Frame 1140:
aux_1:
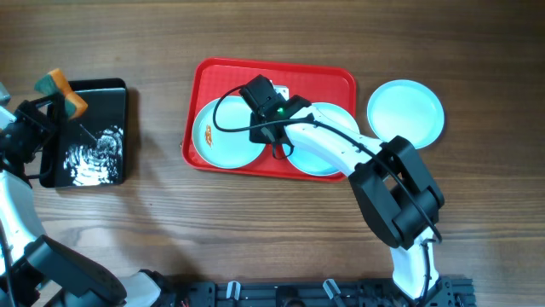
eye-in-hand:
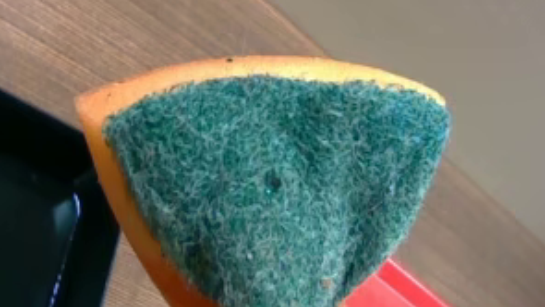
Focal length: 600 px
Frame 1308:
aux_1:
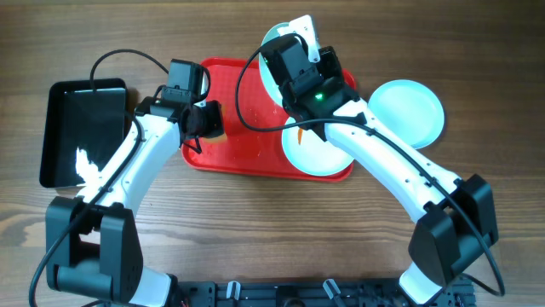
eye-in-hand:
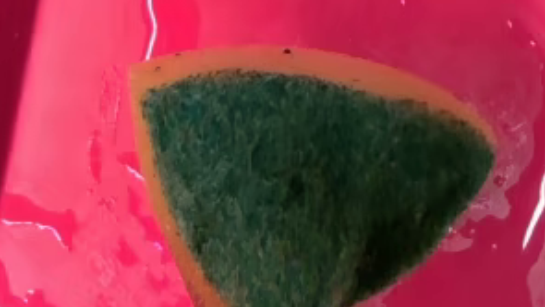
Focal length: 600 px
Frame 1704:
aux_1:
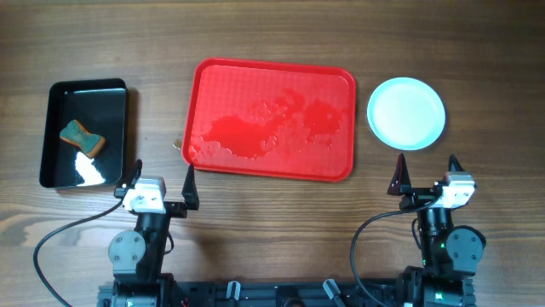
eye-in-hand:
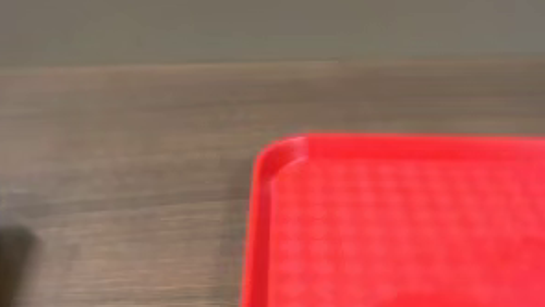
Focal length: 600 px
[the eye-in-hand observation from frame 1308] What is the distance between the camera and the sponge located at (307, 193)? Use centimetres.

8.5 centimeters

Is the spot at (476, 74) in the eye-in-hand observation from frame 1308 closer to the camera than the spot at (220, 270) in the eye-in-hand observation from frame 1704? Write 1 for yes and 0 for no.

1

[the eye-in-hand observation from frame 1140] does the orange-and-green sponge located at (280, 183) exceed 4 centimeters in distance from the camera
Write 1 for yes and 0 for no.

1

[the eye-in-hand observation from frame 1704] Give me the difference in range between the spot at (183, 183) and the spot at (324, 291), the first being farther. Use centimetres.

9.0 centimeters

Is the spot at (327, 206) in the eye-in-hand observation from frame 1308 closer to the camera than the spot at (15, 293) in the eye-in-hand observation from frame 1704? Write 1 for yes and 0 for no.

1

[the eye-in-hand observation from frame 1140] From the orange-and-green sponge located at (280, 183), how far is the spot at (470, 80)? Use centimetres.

54.5 centimeters

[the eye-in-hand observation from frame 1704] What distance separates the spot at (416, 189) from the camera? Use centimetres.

42.0 centimeters

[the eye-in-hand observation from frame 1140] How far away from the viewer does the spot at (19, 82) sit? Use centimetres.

32.8 centimeters

